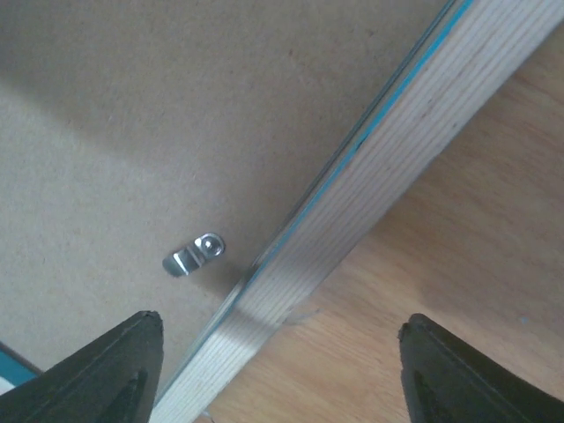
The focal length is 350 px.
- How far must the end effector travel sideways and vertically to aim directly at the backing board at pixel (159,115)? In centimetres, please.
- Left: 3.7 cm; up: 5.2 cm.
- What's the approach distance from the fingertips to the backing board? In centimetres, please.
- 3.3 cm.
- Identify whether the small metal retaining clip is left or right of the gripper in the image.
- Left.
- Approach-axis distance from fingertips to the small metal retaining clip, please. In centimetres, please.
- 2.8 cm.
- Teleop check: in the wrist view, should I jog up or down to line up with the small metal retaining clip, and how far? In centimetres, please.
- Up: 0.7 cm.
